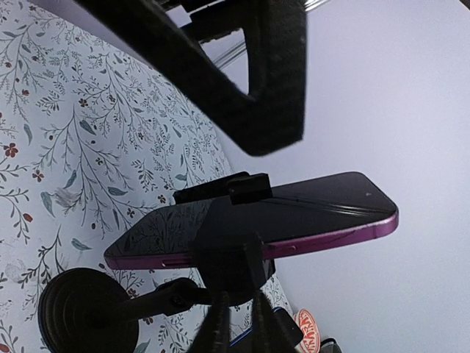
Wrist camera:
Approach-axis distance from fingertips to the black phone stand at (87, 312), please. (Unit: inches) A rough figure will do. Looks like 2 inches.
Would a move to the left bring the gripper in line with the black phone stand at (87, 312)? yes
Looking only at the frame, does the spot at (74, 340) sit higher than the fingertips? No.
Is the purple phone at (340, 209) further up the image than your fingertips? Yes.
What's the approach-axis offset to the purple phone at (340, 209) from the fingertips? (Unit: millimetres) It's 21 millimetres.
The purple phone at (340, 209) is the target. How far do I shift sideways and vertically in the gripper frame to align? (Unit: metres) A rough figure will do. The alignment correction needed for the purple phone at (340, 209) in the gripper's frame is 0.04 metres to the right and 0.03 metres up.
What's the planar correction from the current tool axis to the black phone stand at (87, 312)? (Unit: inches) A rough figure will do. It's 6 inches to the left and 4 inches down.
